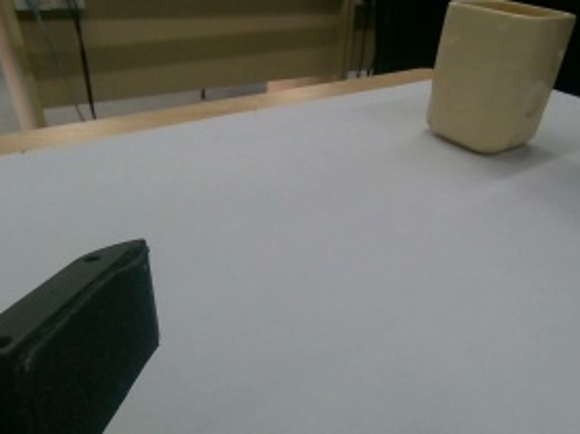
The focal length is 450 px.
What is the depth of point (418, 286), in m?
0.239
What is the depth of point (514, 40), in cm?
33.3
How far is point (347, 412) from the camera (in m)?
0.174
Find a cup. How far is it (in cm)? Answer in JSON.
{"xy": [505, 36], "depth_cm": 33.4}
